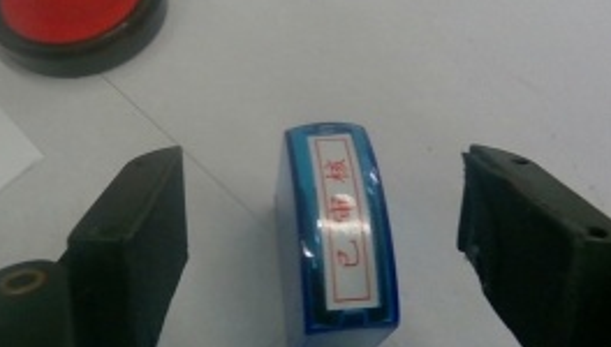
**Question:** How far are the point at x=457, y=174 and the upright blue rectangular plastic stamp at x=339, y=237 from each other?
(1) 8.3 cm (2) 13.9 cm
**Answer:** 1

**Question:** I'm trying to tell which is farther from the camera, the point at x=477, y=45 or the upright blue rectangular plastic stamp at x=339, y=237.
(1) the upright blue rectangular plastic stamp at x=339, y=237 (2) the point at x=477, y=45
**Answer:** 2

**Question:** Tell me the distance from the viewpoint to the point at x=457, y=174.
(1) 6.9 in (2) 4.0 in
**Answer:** 1

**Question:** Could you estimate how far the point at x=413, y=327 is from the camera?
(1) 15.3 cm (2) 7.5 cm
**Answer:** 1

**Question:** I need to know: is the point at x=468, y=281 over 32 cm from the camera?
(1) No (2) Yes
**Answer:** 1

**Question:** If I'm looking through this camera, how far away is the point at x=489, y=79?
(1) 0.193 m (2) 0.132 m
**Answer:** 1

